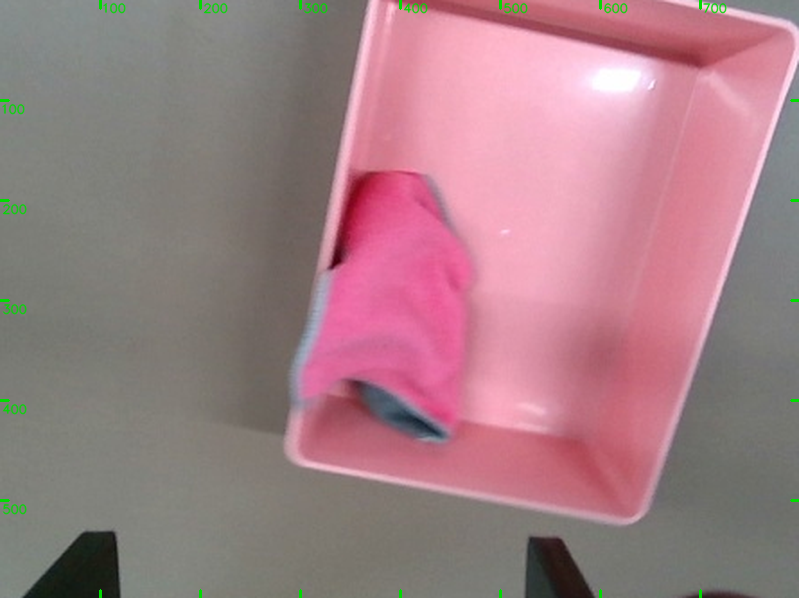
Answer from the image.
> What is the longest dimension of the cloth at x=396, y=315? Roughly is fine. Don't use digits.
Nineteen centimetres
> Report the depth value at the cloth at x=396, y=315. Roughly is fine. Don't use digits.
Forty-five centimetres
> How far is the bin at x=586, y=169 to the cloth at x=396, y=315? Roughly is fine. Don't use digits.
Eighteen centimetres
